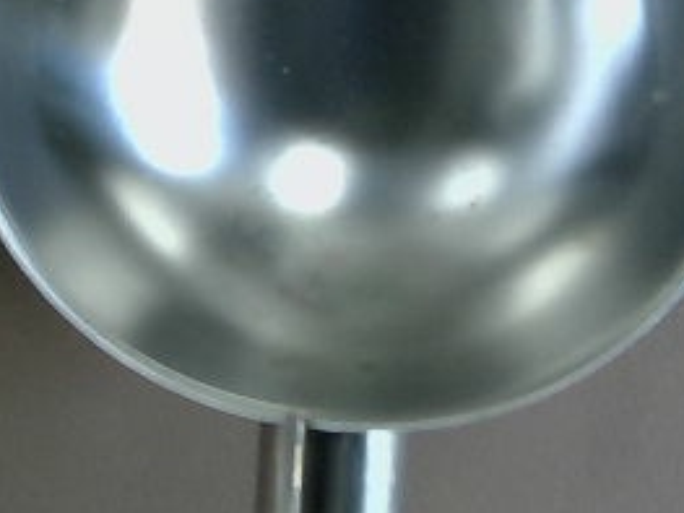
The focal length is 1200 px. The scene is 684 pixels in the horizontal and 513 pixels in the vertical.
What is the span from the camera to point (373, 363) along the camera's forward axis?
159mm

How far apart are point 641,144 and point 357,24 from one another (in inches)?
1.65

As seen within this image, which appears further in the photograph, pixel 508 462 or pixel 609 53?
pixel 508 462

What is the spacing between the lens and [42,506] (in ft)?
0.66

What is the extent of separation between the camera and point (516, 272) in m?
0.16

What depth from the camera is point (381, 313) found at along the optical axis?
159 mm

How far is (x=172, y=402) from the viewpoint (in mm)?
197

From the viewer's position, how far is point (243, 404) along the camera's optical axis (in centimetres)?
15.6

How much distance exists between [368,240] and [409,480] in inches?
2.25

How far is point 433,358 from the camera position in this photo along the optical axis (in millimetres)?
161

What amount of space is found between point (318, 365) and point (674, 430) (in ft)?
0.24

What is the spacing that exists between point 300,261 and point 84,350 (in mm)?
52

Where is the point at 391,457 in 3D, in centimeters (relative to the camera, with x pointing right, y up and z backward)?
(0.8, -3.2, -19.9)

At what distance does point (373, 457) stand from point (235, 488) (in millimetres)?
24

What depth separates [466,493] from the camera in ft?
0.67

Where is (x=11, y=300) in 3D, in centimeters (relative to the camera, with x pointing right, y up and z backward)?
(-5.3, -0.7, -19.0)

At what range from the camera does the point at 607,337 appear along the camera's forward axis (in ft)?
0.56

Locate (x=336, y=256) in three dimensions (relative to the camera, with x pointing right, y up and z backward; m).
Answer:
(-0.001, 0.000, -0.159)

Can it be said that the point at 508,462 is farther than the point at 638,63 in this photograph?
Yes

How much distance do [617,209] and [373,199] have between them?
3.3 cm
